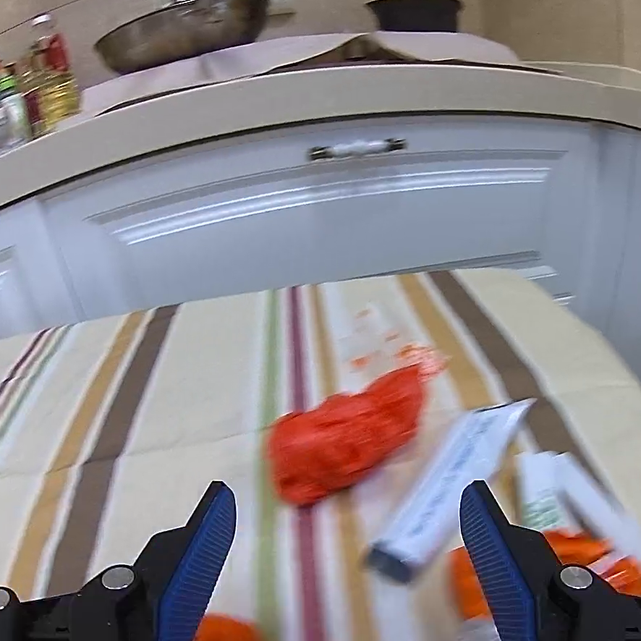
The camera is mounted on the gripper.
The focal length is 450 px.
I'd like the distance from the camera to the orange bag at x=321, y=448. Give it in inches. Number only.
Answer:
8
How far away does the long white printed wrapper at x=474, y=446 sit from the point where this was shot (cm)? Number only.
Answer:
23
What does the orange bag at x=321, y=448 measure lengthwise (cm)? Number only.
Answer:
8
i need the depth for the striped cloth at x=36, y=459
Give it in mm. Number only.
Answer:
273
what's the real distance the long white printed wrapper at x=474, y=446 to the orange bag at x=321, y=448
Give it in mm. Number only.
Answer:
81
